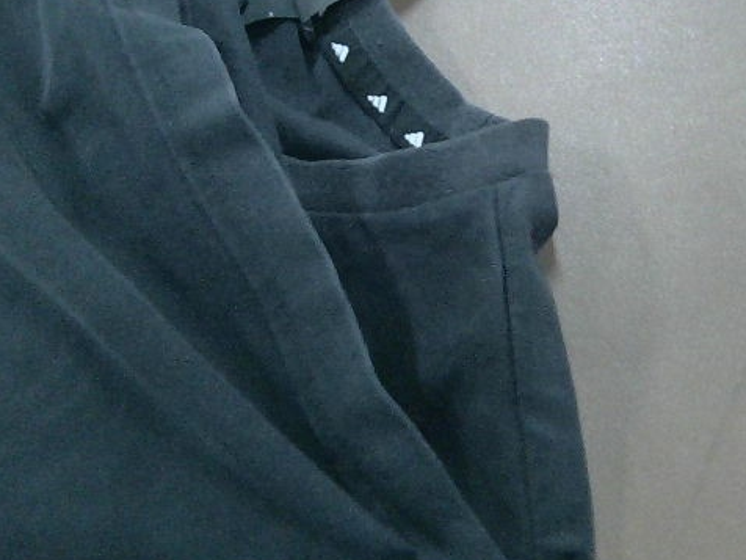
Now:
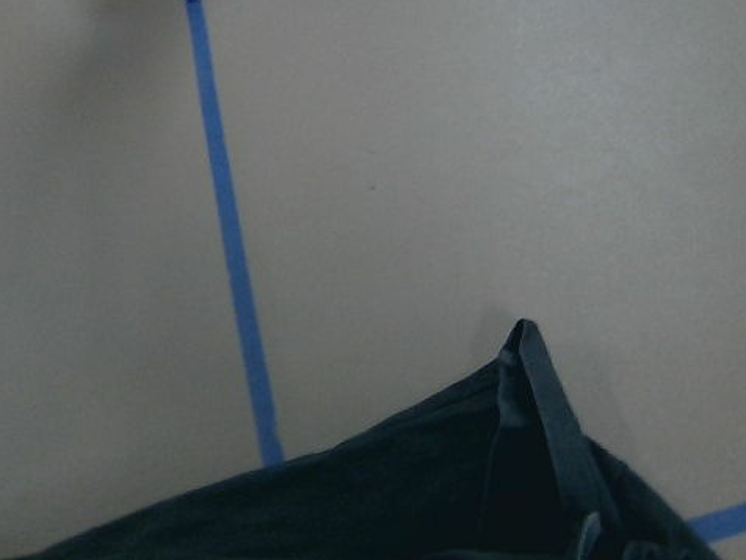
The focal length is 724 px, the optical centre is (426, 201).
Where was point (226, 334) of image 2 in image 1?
out of view
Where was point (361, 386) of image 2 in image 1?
out of view
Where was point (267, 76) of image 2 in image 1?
out of view
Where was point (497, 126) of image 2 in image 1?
out of view
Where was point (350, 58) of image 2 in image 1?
out of view
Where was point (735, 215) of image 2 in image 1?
out of view
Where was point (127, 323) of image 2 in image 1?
out of view
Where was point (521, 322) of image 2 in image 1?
out of view
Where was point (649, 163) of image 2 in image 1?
out of view
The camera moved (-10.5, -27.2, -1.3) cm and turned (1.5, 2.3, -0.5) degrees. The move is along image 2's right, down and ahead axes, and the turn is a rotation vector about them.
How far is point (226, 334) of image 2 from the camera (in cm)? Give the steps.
Same point in image 1: out of view, so can't triangulate
Estimated depth ~ 34.0 cm
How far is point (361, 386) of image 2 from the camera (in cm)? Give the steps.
Same point in image 1: out of view, so can't triangulate
Estimated depth ~ 32.2 cm
